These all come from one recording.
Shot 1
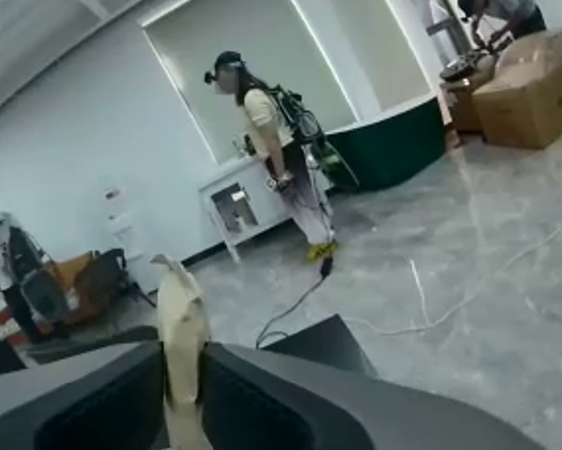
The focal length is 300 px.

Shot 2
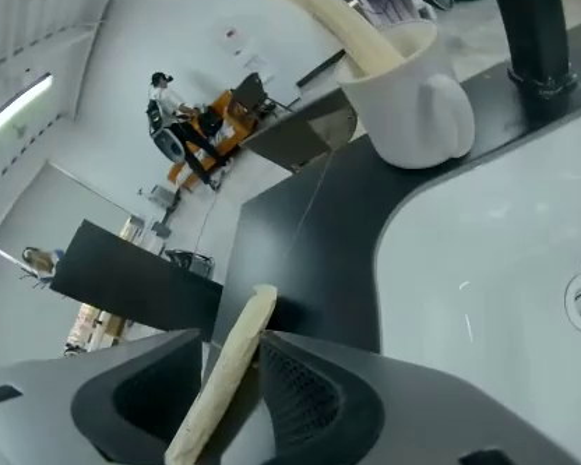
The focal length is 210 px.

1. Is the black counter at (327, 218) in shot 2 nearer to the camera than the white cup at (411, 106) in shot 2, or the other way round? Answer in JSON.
{"estimate": "white cup"}
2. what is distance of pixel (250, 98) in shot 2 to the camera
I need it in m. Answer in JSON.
{"estimate_m": 1.90}
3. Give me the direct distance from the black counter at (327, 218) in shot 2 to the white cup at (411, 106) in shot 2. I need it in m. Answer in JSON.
{"estimate_m": 0.12}
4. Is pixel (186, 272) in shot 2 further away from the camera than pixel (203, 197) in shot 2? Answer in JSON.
{"estimate": false}
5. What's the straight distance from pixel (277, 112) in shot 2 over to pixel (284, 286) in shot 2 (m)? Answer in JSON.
{"estimate_m": 2.81}
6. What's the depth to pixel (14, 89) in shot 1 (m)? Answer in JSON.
{"estimate_m": 2.09}
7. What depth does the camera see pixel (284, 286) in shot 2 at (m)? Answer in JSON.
{"estimate_m": 0.21}
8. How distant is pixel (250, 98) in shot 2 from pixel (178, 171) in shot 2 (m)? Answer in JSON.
{"estimate_m": 1.92}
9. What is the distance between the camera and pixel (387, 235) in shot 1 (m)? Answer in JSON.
{"estimate_m": 2.04}
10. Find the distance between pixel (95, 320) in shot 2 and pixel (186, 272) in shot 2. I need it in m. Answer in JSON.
{"estimate_m": 2.16}
